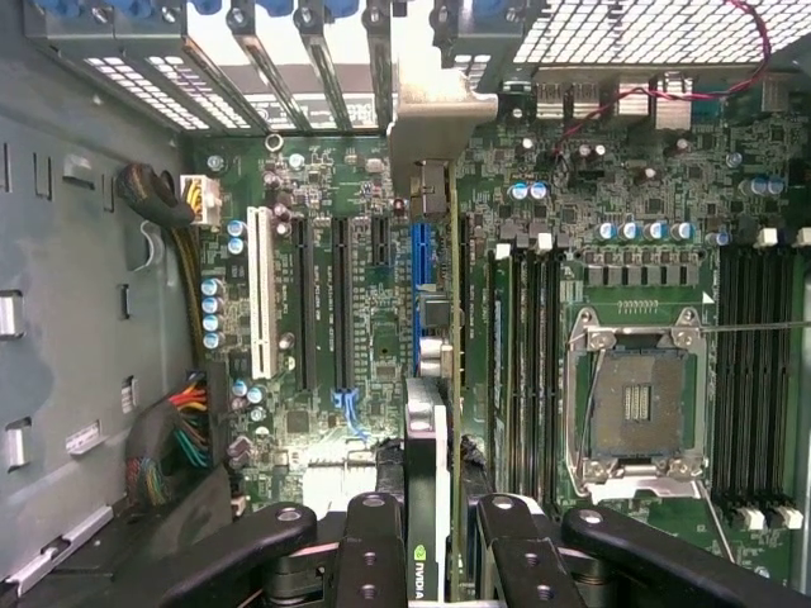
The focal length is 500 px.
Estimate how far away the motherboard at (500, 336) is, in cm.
26.6
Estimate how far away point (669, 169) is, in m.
0.260
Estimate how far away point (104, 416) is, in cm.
18.8
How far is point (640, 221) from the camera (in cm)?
26.1
